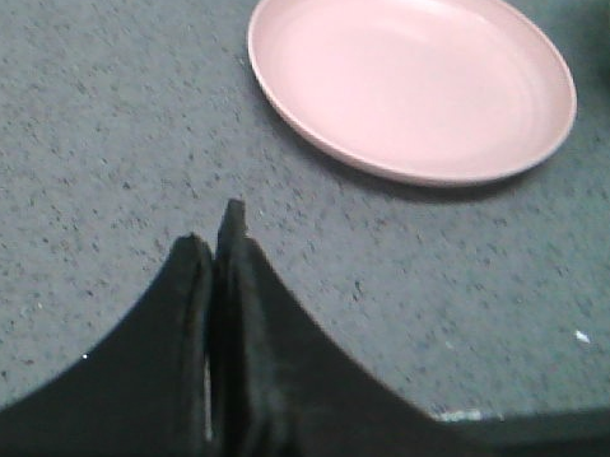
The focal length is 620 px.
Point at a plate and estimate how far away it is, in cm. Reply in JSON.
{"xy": [406, 71], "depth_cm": 41.2}
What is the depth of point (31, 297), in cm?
28.9
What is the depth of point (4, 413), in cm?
6.1
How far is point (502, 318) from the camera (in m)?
0.296
